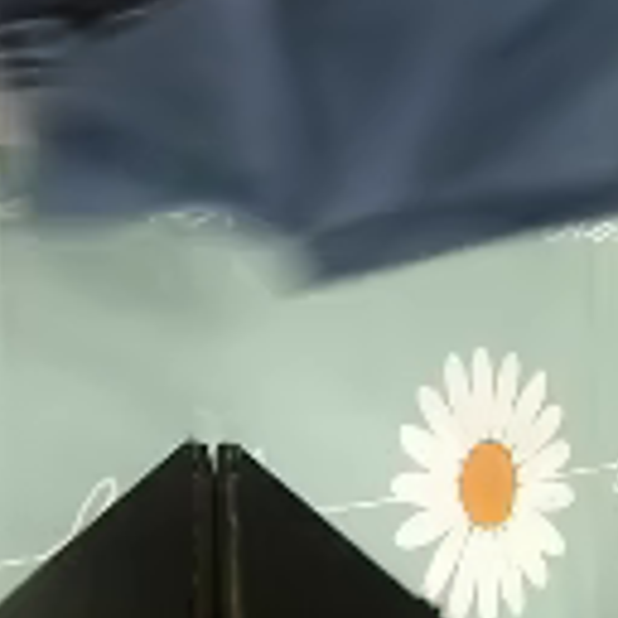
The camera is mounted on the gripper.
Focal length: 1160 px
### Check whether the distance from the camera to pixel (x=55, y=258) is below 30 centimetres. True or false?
false

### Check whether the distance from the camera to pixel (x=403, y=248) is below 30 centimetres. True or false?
false

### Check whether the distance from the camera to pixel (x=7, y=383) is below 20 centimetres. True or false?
false

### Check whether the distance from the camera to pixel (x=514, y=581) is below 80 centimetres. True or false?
true

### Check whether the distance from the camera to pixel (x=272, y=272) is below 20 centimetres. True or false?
false

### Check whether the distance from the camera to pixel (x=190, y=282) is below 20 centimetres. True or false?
false

